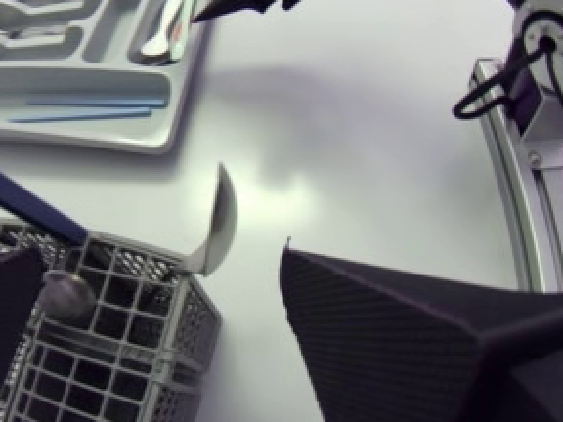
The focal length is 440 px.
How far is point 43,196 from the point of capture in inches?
15.01

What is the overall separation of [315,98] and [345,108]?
3.0cm

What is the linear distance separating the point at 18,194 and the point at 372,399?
0.17m

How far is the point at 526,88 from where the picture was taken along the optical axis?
311 millimetres

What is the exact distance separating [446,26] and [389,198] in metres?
0.23

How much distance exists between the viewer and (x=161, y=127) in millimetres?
368

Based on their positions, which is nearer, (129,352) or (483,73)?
(129,352)

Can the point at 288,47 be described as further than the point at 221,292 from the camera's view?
Yes

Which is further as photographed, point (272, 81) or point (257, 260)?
point (272, 81)

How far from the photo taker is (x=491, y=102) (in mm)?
314

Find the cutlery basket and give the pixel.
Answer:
(73, 415)

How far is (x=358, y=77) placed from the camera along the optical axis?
0.42 m

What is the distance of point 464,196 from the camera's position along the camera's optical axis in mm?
360

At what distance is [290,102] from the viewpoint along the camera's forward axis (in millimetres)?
411

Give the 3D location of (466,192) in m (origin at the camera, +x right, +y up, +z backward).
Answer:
(0.161, 0.011, -0.361)

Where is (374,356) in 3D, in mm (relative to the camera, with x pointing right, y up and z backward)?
(17, -25, -72)

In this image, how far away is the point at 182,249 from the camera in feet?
1.16

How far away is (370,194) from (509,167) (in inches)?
4.85
